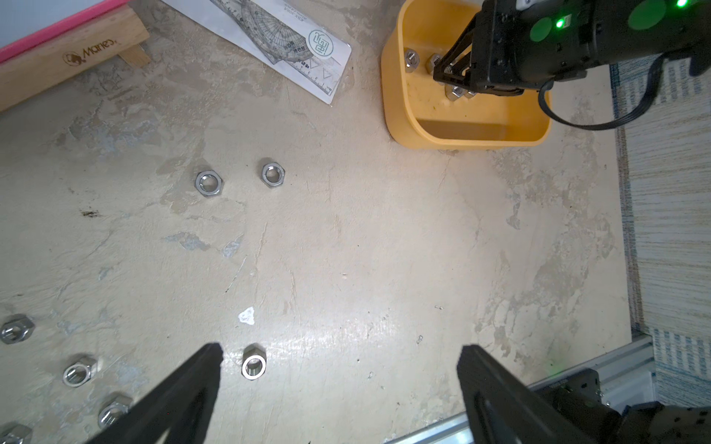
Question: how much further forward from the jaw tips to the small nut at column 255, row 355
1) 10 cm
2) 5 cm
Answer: 1

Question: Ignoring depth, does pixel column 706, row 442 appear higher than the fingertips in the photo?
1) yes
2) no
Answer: 2

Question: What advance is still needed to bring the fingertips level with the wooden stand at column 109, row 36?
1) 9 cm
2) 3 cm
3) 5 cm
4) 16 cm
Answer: 4

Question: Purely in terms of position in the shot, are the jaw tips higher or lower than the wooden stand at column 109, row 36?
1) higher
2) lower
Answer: 2

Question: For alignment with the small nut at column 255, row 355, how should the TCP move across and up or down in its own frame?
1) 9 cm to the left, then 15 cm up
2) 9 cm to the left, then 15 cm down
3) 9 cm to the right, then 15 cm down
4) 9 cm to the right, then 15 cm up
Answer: 2

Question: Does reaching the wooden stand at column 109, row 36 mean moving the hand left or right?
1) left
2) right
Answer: 1

